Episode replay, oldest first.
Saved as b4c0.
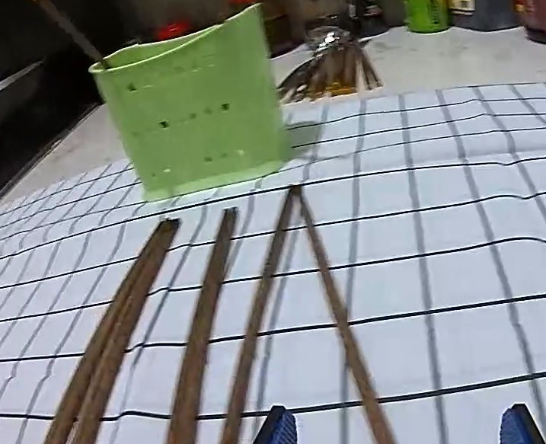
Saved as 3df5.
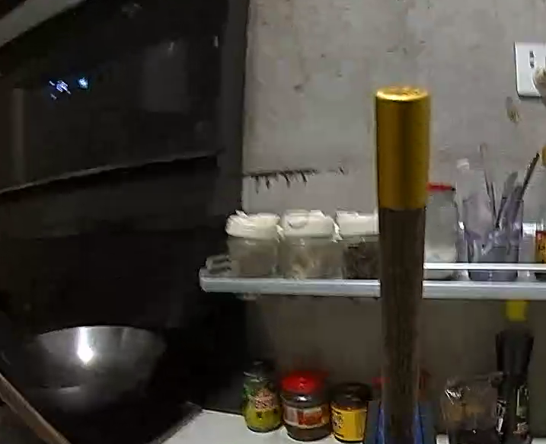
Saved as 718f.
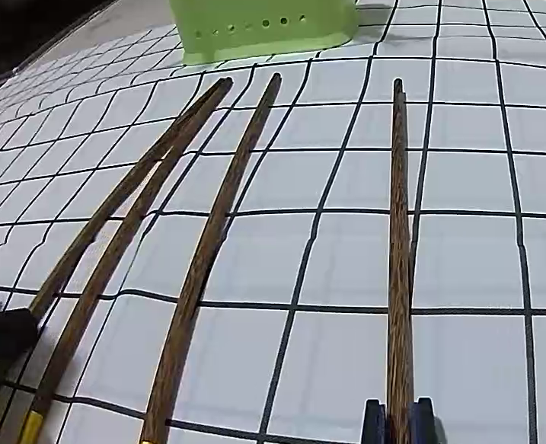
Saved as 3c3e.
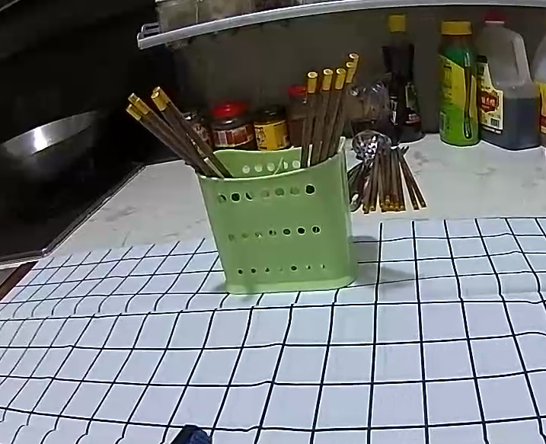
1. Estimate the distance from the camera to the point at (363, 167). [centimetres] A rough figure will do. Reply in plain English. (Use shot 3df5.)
In camera coordinates, the point at (363, 167) has a depth of 76 centimetres.
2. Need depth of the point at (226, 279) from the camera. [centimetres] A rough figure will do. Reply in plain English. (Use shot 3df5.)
The picture puts the point at (226, 279) at a depth of 72 centimetres.
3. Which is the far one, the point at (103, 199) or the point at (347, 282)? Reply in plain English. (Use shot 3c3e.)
Comparing the point at (103, 199) with the point at (347, 282), the object at greater depth is the point at (103, 199).
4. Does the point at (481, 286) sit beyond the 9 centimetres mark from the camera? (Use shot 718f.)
Yes.
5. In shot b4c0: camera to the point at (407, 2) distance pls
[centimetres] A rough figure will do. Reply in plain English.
The depth at the point at (407, 2) is 73 centimetres.
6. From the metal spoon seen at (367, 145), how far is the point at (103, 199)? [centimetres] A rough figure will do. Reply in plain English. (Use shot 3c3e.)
Measured in 3D, the distance from the metal spoon seen at (367, 145) to the point at (103, 199) is 54 centimetres.
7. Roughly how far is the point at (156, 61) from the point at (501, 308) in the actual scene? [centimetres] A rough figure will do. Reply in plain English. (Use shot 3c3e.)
A string stretched from the point at (156, 61) to the point at (501, 308) would measure 86 centimetres.
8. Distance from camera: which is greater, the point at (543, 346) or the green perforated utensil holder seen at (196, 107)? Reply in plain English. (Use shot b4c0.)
Comparing the green perforated utensil holder seen at (196, 107) and the point at (543, 346), the more distant object is the green perforated utensil holder seen at (196, 107).
